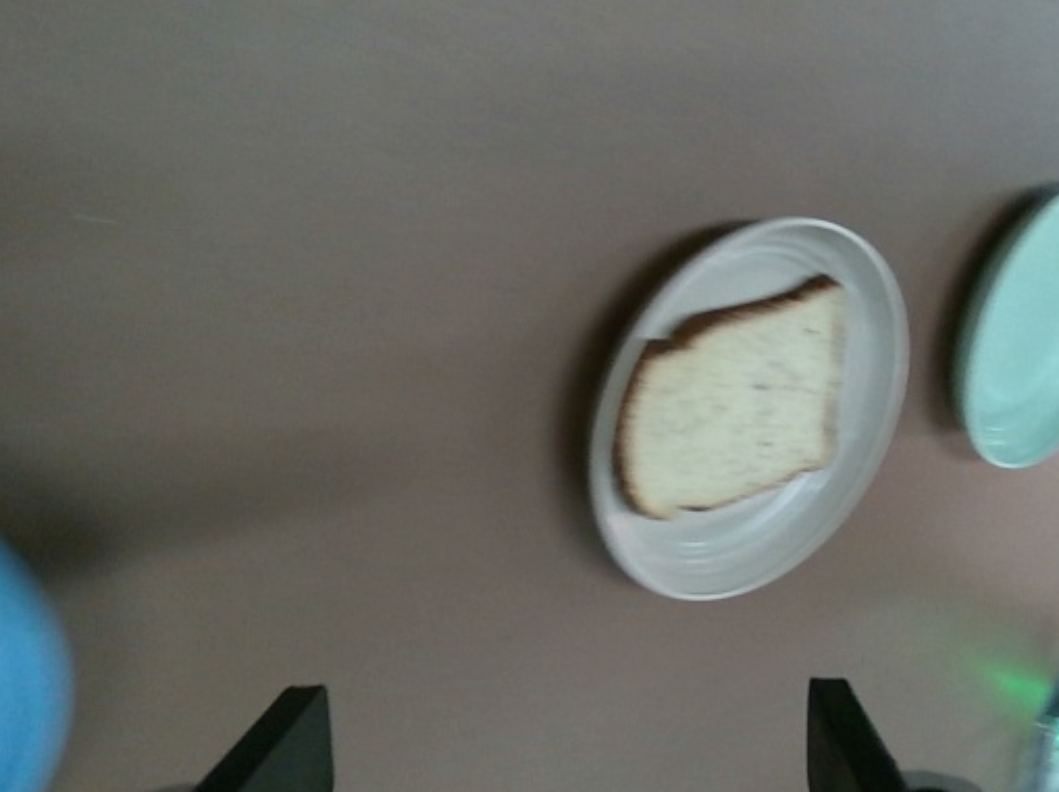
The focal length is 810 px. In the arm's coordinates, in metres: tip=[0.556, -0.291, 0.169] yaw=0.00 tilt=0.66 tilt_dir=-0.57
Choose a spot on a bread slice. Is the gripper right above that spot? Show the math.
Bread slice: pixel (729, 406)
Going straight down, the gripper lands at: (340, 405)
Gap right in the image ~ 0.173 m
Gap up in the image ~ -0.040 m
Image right, in the arm's axes = (cos(yaw), sin(yaw)) = (cos(0.00), sin(0.00)) = (1.000, 0.000)
Image up, in the arm's axes = (-sin(yaw), cos(yaw)) = (0.000, 1.000)
Move = gap right * image right + gap up * image up = 0.173 * (1.000, 0.000) + (-0.040) * (0.000, 1.000) = (0.173, -0.040) m
Goal = tip + move = (0.556, -0.291) + (0.173, -0.040) = (0.729, -0.331) m
Distance to move = sqrt(0.173**2 + (-0.040)**2) = 0.178 m
Lined up (within 0.02 m)? 0.178 >= 0.02, so no
